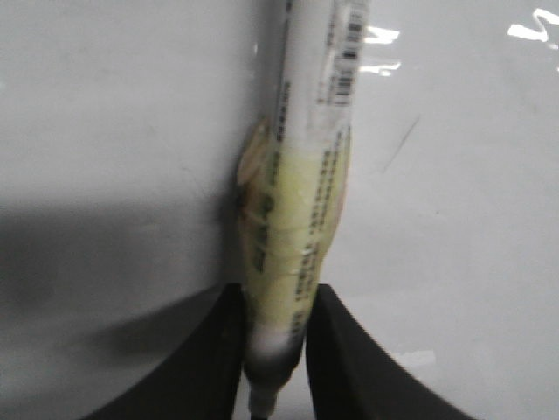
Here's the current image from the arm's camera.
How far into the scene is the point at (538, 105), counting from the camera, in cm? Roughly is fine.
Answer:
Around 12 centimetres.
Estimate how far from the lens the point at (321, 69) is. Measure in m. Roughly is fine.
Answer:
Around 0.08 metres.
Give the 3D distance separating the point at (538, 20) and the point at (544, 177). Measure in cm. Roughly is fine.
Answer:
Around 4 centimetres.
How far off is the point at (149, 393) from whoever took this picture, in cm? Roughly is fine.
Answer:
Around 7 centimetres.
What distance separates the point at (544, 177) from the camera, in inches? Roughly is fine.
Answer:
Around 5 inches.
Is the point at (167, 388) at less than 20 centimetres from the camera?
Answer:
Yes.
